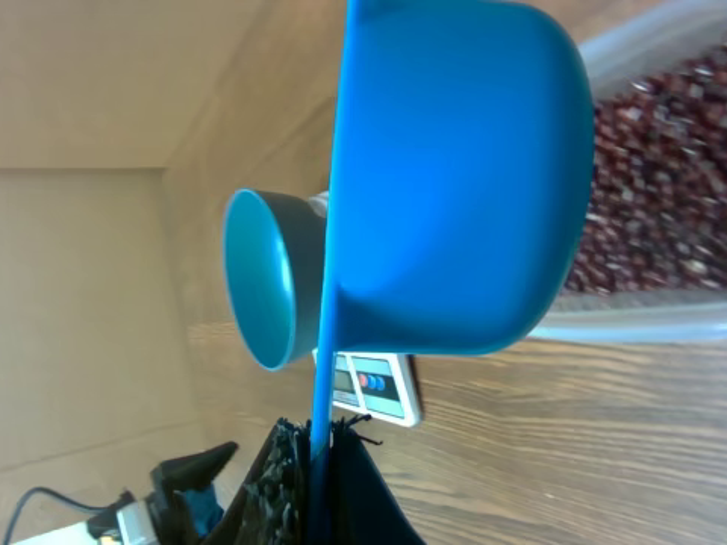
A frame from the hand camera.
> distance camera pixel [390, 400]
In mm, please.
About 443 mm from the camera.
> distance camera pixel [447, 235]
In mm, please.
About 87 mm from the camera.
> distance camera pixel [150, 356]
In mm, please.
About 1113 mm from the camera.
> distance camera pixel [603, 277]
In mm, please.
About 255 mm from the camera.
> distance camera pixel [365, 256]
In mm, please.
About 85 mm from the camera.
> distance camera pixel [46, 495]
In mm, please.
About 971 mm from the camera.
